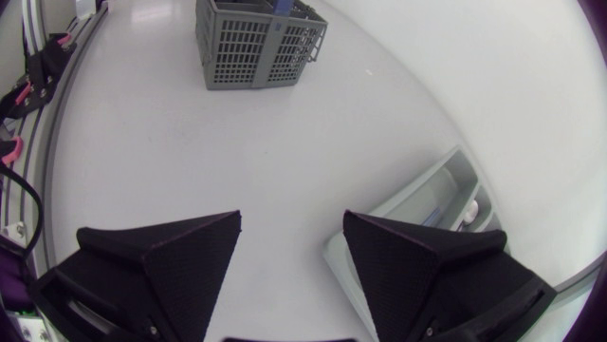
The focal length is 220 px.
1. How far away from the viewer does the basket @ [256, 43] sit? (Unit: millimetres)
Roughly 227 mm.
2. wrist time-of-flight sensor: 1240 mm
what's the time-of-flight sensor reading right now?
it's reading 1240 mm.
3. Figure out whether the spot at pixel [213, 30] or the spot at pixel [266, 108] is nearer the camera.
The spot at pixel [213, 30].
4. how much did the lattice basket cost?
i can't tell what it cost just from a photo.
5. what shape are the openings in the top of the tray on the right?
they look like long compartments with straight sides.
6. Out of the spot at pixel [432, 204] and the spot at pixel [385, 91], which is closer in?
The spot at pixel [432, 204].
7. Give an estimate of the distance between the organizer @ [432, 199] and the basket @ [256, 43]. (Unit: millimetres)
Roughly 347 mm.
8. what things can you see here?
there's a grey lattice basket, a light grey tray with compartments, a white surface, some rails and cables on the left, and the black gripper fingers.
